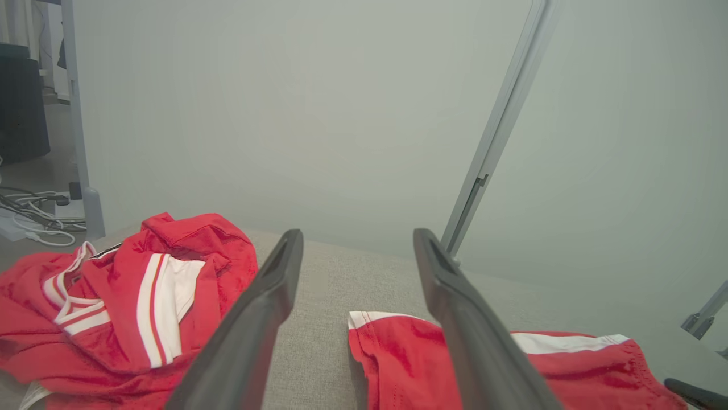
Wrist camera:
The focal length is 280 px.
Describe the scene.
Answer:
Two piles of red clothing with white trim lie on a grey surface, one crumpled on the left and one flatter on the right. Two dark gripper fingers reach in from the bottom. Pale panels with metal framing stand behind, and some white cables are visible at the far left.
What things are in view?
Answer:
Red and white garments, a grey surface, pale panels with metal frames, white cables and the gripper's two dark fingers are in view.
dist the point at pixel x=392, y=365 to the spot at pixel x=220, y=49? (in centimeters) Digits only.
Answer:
66.7
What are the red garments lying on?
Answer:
A grey, fabric-like surface.
